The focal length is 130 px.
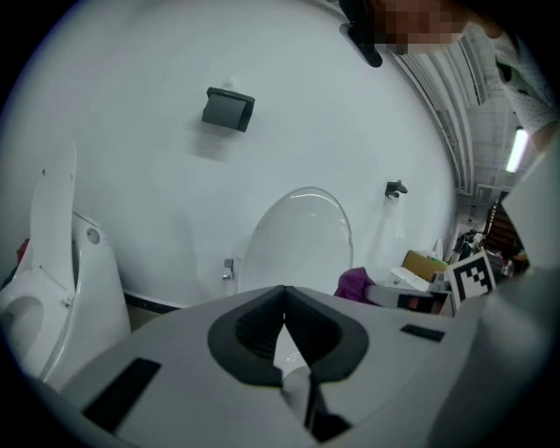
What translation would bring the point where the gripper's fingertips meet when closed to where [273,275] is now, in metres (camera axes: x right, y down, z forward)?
(-0.029, 0.078, 0.212)

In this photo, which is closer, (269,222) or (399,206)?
(269,222)

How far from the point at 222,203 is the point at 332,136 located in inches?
24.55

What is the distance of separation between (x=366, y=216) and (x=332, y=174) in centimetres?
39.7

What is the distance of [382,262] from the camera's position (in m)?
1.03

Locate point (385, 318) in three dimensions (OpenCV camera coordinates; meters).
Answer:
(0.053, 0.049, 0.049)

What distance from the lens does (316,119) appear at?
1.738 feet

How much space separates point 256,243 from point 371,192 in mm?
823

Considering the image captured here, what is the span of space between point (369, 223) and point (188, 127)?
113.9cm

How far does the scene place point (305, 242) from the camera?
0.35 m

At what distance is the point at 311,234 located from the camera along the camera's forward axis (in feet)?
1.16

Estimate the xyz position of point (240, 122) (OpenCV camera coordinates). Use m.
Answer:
(-0.166, -0.404, 0.442)

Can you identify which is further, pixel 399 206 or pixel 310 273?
pixel 399 206

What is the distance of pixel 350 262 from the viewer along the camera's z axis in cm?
40.0

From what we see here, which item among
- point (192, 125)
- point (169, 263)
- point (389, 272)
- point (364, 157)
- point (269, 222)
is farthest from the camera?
point (389, 272)

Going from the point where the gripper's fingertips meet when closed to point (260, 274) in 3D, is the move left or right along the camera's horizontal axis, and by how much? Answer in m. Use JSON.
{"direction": "left", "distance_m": 0.060}

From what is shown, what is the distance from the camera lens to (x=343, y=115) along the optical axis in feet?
1.84

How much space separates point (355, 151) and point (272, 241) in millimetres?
709

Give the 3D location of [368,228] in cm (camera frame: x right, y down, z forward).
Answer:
(61.0, 3.8, 82.8)

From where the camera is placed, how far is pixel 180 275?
52.6 cm

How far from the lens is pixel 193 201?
18.87 inches

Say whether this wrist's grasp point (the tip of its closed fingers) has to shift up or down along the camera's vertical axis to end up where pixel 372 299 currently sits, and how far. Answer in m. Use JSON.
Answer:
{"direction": "down", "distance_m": 0.067}

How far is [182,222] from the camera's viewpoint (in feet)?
1.58

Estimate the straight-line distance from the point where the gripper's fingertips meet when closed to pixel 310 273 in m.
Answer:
0.28

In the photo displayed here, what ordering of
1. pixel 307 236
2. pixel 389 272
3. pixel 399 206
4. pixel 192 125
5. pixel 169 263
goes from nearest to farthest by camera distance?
pixel 307 236
pixel 192 125
pixel 169 263
pixel 389 272
pixel 399 206

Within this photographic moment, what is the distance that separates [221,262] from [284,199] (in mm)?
451

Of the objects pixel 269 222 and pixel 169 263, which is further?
pixel 169 263
